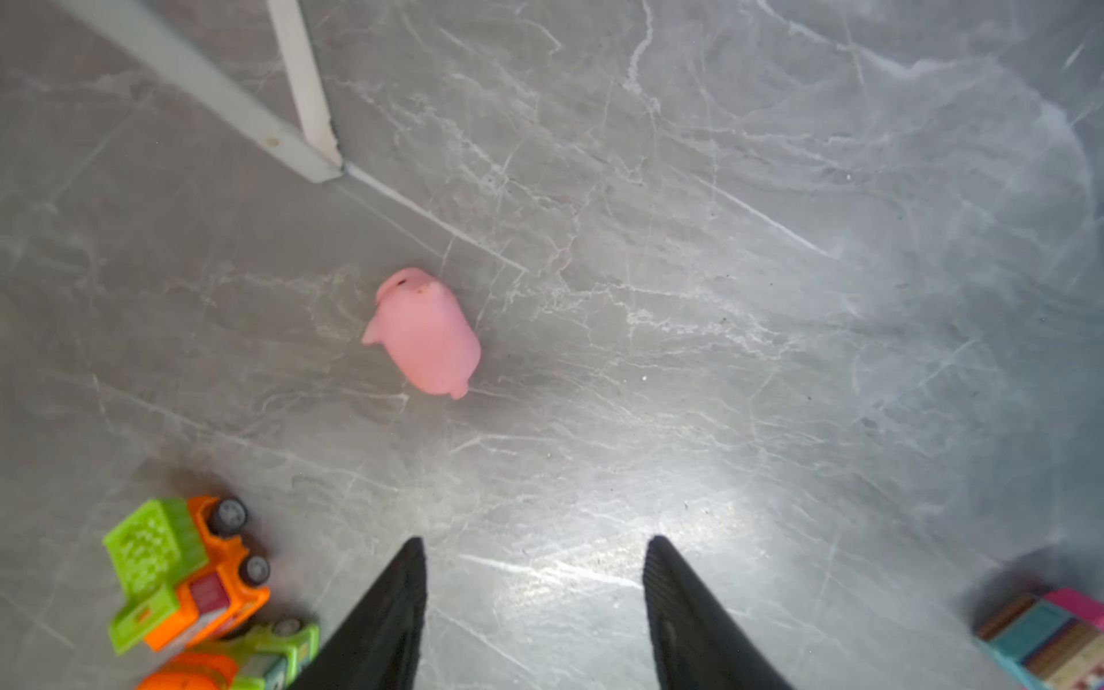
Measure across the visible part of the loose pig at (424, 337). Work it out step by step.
Real size ≈ 3.1 cm
Edge pixels: (399, 368), (457, 299)
Size in pixels = √((457 − 399)² + (368 − 299)²) = 90 px
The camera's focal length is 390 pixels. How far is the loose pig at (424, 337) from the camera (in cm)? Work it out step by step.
Depth = focal length × real size / size in pixels = 390 × 3.1 / 90 = 13.4 cm
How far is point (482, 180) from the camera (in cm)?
15.9
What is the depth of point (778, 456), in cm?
16.3
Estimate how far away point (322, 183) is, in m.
0.158
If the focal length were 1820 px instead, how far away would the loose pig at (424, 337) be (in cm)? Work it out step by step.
Depth = focal length × real size / size in pixels = 1820 × 3.1 / 90 = 62.7 cm
